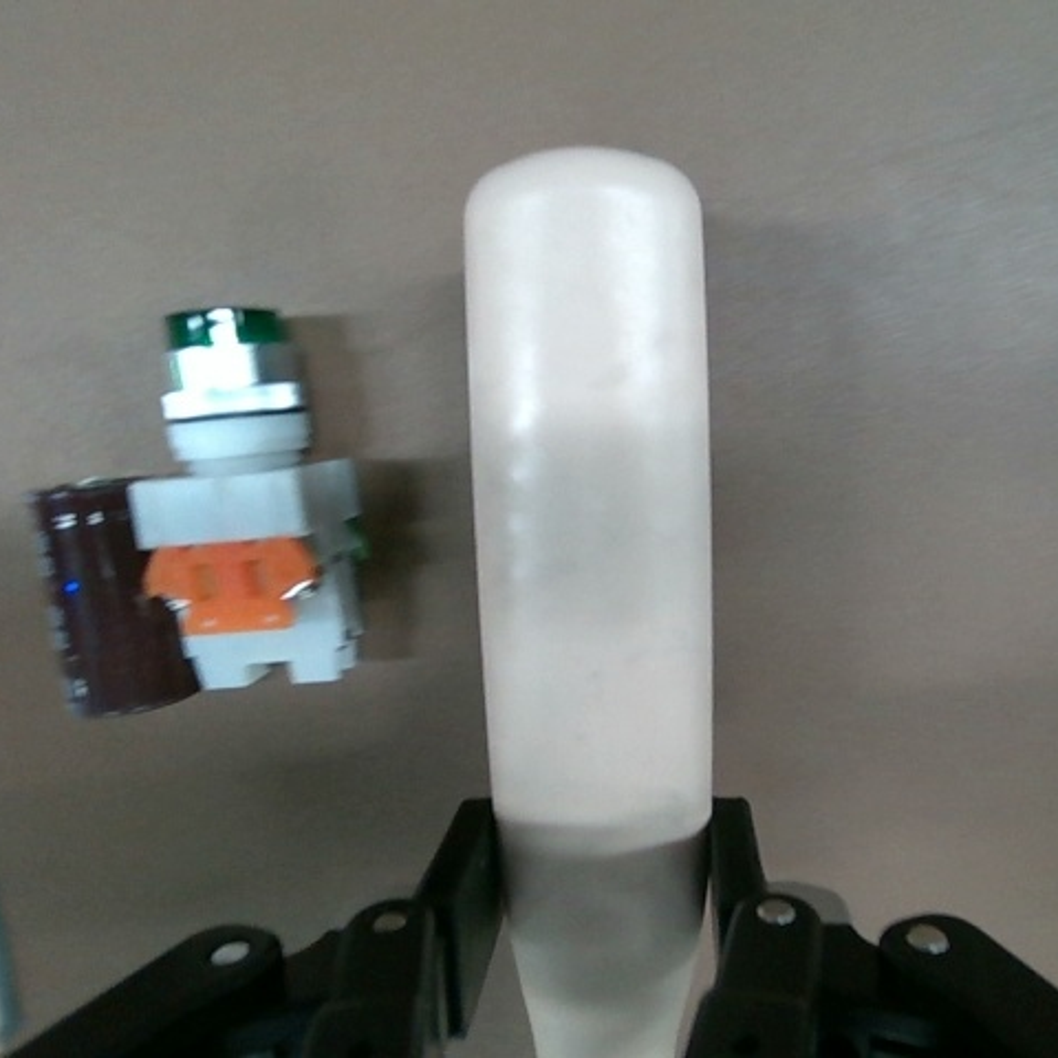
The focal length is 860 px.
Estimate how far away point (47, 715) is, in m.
0.217
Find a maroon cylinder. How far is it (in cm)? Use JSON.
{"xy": [122, 660], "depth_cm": 18.4}
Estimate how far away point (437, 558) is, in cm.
20.5
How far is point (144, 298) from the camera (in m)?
0.196
